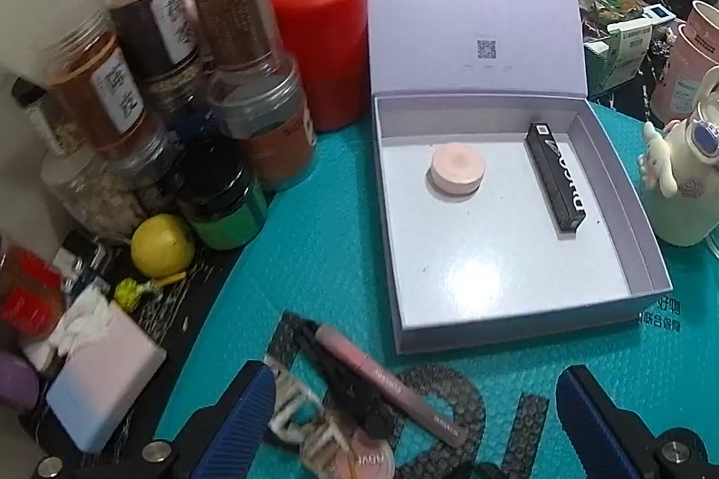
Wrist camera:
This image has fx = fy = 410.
Is the round pink compact located at (456, 171)'s width under 1.1 in? (Y/N)
N
Which sits in front relative to the camera, the red canister located at (318, 8) or the round pink compact located at (456, 171)?
The red canister sits closer.
What's the depth to the lilac box located at (475, 26), in inches?
13.8 in or so.
